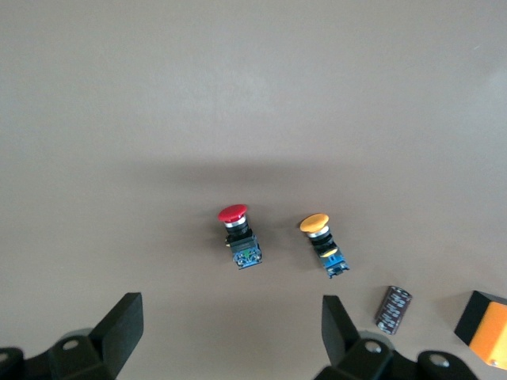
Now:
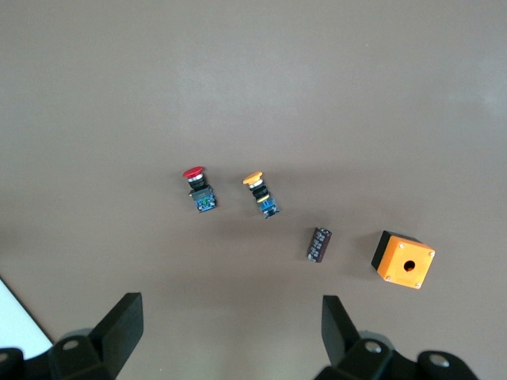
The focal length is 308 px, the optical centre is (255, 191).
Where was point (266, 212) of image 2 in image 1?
[331, 270]
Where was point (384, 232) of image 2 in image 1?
[475, 293]
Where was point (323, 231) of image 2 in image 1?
[401, 293]
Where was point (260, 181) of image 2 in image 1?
[325, 229]
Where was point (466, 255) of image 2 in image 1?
out of view
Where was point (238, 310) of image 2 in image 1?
out of view
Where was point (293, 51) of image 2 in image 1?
[377, 52]
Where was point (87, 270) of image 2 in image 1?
hidden
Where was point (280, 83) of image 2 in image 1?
[357, 94]
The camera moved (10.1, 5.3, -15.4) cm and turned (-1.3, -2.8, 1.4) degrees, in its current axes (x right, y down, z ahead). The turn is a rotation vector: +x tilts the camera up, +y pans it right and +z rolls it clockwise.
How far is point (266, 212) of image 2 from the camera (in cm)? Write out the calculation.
Match in image 1: (331, 270)
Lens distortion: small
Without the rotation = (331, 270) rotated by (1.3, 2.8, -1.4) degrees = (349, 262)
Parallax in x = 349 - 266 = 83 px
Pixels from centre = 349 - 255 = 94 px
Depth = (focal length * move right - pixels from centre * move ahead) / parallax = (308 * 10.1 - 94 * (-15.4)) / 83 = (3110.8 - (-1447.6)) / 83 = 4558.4 / 83 = 54.9 cm
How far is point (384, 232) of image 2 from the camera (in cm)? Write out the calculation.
Match in image 1: (475, 293)
Lens distortion: small
Without the rotation = (475, 293) rotated by (1.3, 2.8, -1.4) degrees = (499, 283)
Parallax in x = 499 - 384 = 115 px
Pixels from centre = 499 - 255 = 244 px
Depth = (focal length * move right - pixels from centre * move ahead) / parallax = (308 * 10.1 - 244 * (-15.4)) / 115 = (3110.8 - (-3757.6)) / 115 = 6868.4 / 115 = 59.7 cm
